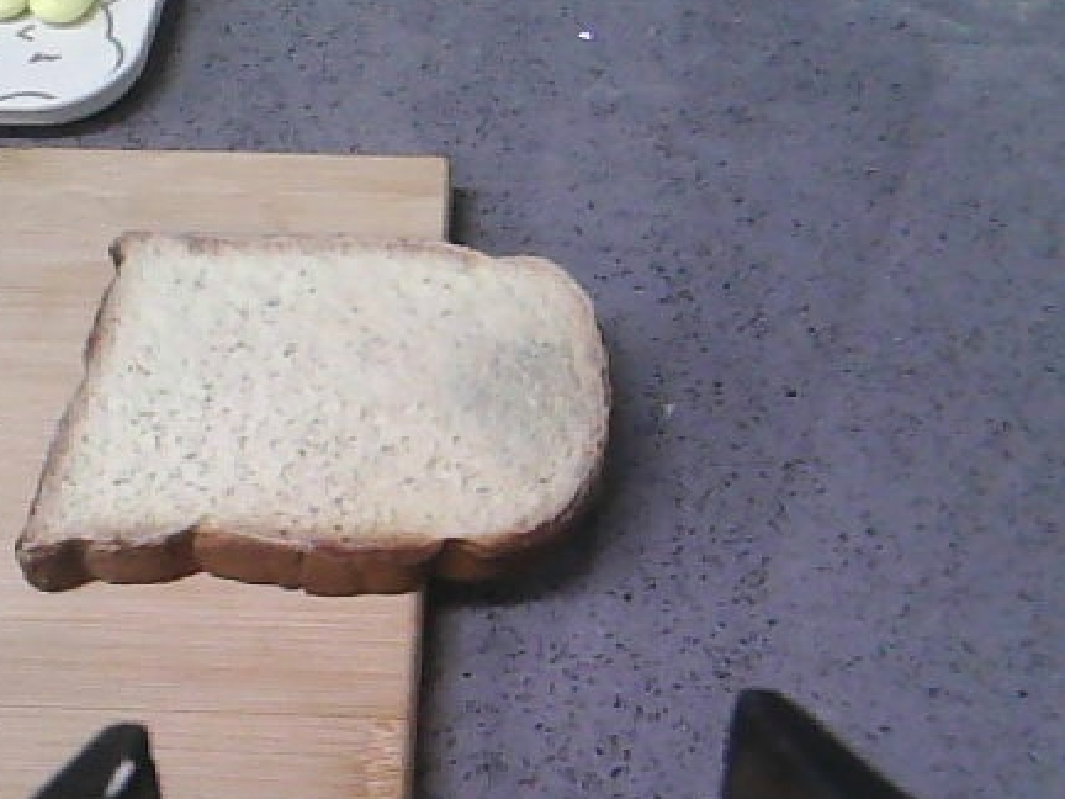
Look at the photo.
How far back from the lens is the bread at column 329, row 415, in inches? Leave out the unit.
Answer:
12.0
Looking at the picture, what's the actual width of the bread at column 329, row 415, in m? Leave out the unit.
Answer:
0.136
